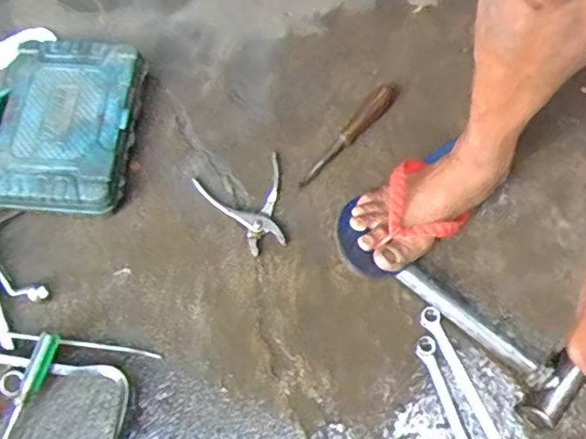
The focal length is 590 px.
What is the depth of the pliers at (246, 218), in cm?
76.6
